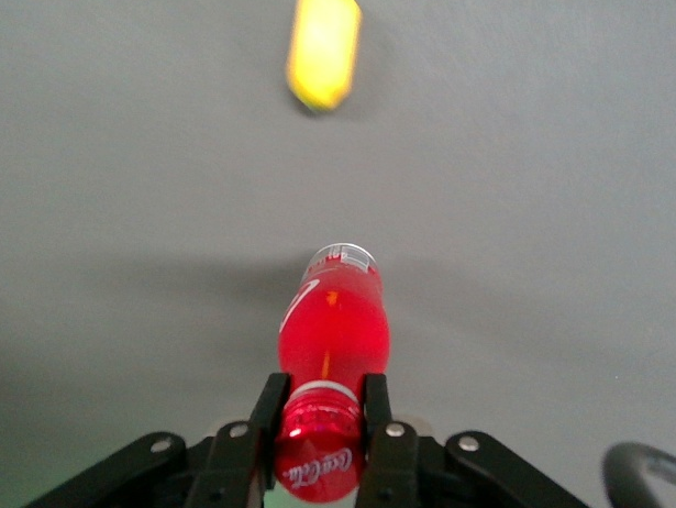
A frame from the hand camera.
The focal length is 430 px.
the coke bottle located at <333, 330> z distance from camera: 159 mm
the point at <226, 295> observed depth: 385 mm
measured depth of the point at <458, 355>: 395 mm
